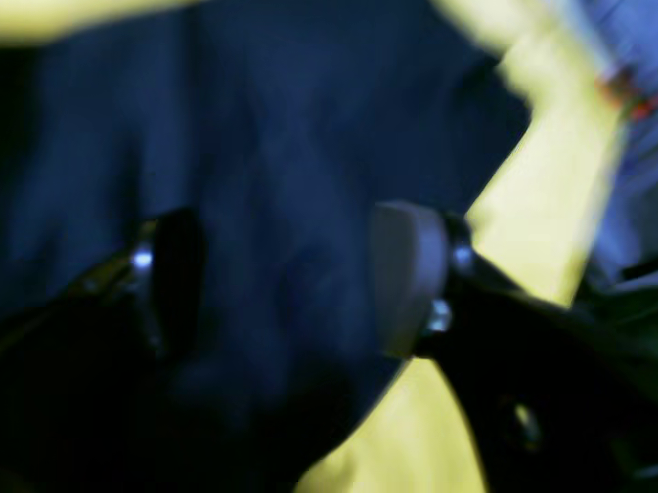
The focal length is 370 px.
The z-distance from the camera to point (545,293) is 12 in.
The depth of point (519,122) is 14 in.
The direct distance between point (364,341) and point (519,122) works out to 11 in.
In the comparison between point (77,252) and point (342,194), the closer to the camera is point (77,252).
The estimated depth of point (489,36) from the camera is 15 in.
